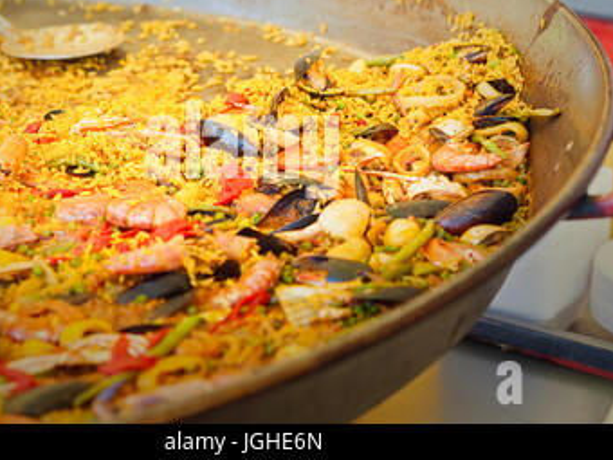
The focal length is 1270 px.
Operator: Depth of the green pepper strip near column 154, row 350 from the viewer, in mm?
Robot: 836 millimetres.
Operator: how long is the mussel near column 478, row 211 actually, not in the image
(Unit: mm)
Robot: 63 millimetres.
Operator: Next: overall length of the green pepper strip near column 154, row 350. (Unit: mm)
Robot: 103 millimetres.
